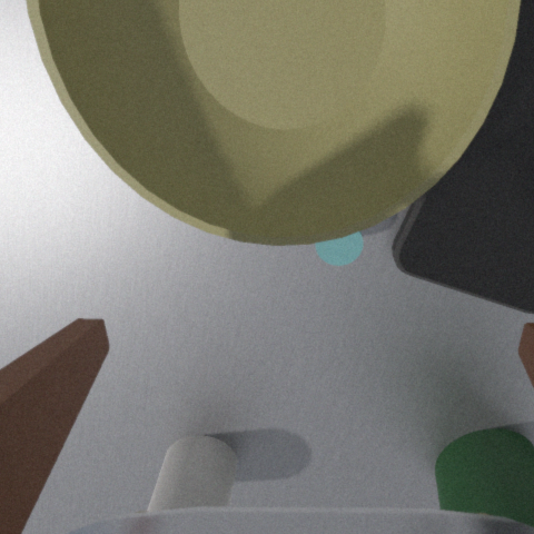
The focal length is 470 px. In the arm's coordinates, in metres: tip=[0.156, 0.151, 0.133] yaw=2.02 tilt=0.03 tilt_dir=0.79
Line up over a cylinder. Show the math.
Cylinder: pixel (195, 475)
Spot straight below the gripper: (313, 214)
Gap right in the image ≈ -0.054 m
Gap up in the image ≈ -0.122 m
Image right, in the arm's axes = (cos(yaw), sin(yaw)) = (cos(2.02), sin(2.02)) = (-0.434, 0.901)
Image up, in the arm's axes = (-sin(yaw), cos(yaw)) = (-0.901, -0.434)
Move = gap right * image right + gap up * image up = -0.054 * (-0.434, 0.901) + (-0.122) * (-0.901, -0.434) = (0.133, 0.004) m
Goal = tip + move = (0.156, 0.151) + (0.133, 0.004) = (0.289, 0.155) m
Length of the move = sqrt(0.133^2 + 0.004^2) = 0.133 m
Already lined up (within 0.02 m)? 0.133 >= 0.02, so no
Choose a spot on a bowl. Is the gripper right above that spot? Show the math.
Bowl: pixel (277, 102)
Spot straight below the gripper: (313, 214)
Gap right in the image ≈ -0.012 m
Gap up in the image ≈ 0.041 m
Image right, in the arm's axes = (cos(yaw), sin(yaw)) = (cos(2.02), sin(2.02)) = (-0.434, 0.901)
Image up, in the arm's axes = (-sin(yaw), cos(yaw)) = (-0.901, -0.434)
Move = gap right * image right + gap up * image up = -0.012 * (-0.434, 0.901) + 0.041 * (-0.901, -0.434) = (-0.032, -0.029) m
Goal = tip + move = (0.156, 0.151) + (-0.032, -0.029) = (0.124, 0.122) m
Length of the move = sqrt((-0.032)^2 + (-0.029)^2) = 0.043 m
Lined up (within 0.02 m)? 0.043 >= 0.02, so no
